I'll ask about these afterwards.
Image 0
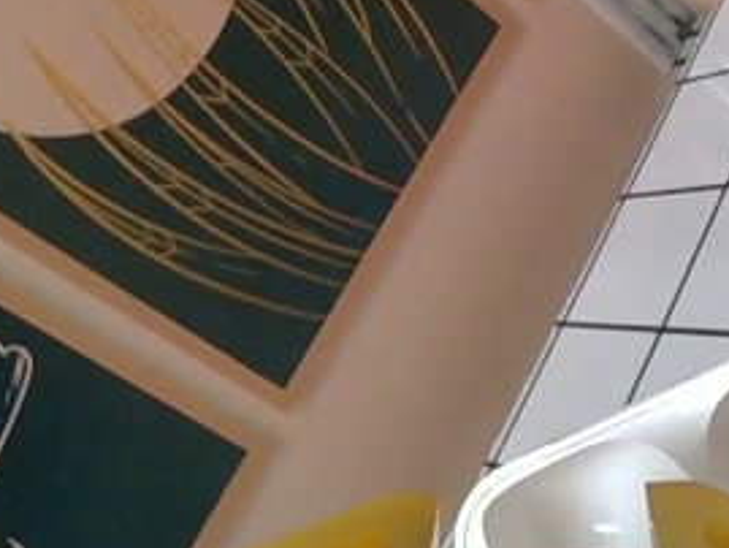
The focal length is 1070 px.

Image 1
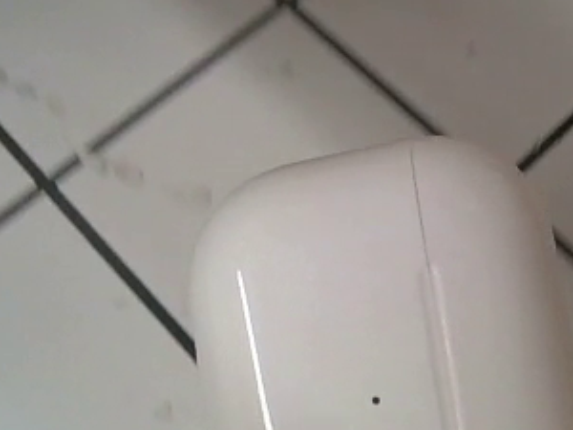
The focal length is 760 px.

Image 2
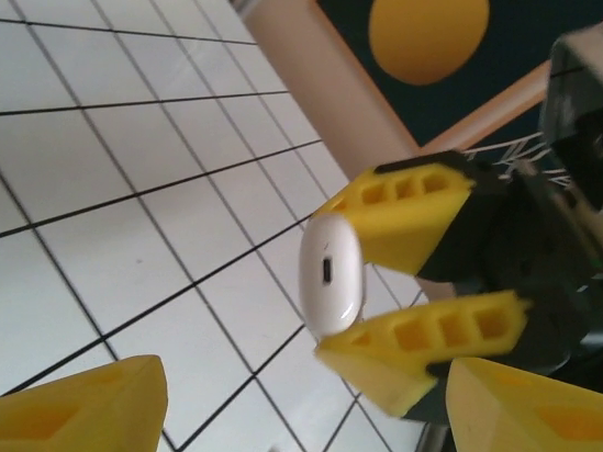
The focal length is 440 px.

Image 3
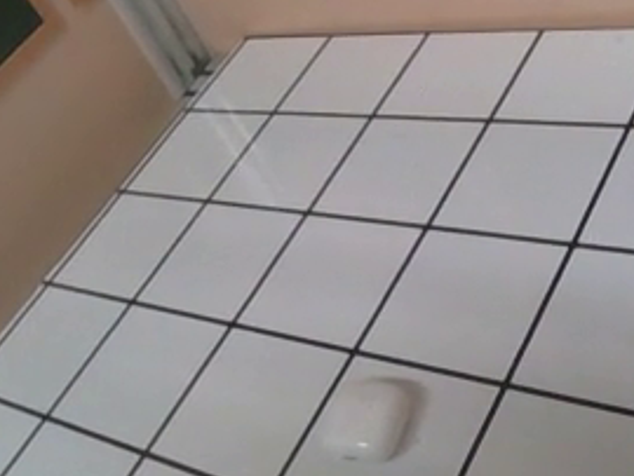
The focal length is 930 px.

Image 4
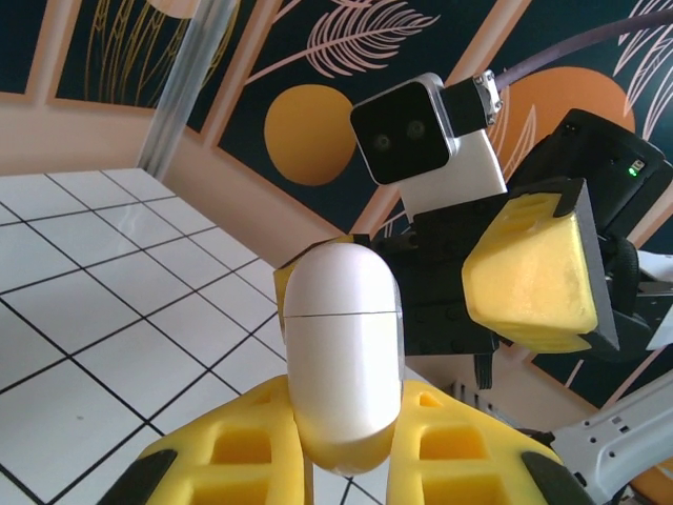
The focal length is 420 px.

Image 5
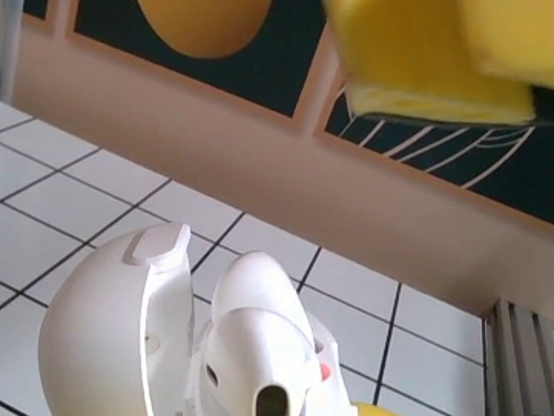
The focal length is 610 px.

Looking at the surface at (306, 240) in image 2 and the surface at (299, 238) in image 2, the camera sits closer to the surface at (306, 240) in image 2.
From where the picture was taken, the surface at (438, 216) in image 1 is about 8.1 centimeters away.
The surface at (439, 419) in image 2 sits 14.4 centimeters from the camera.
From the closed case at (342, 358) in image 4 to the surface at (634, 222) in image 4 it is 25.1 centimeters.
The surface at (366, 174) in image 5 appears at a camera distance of 74.5 centimeters.
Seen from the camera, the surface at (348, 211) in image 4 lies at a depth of 75.9 centimeters.
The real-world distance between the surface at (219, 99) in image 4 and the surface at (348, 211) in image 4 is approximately 32.4 centimeters.
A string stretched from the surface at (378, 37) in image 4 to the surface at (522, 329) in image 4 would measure 67.5 centimeters.
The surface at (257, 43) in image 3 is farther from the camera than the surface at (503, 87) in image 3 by 20.1 centimeters.
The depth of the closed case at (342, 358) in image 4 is 6.9 centimeters.
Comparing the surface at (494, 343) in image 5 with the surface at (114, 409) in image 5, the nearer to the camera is the surface at (114, 409) in image 5.
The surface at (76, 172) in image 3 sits 84.7 centimeters from the camera.
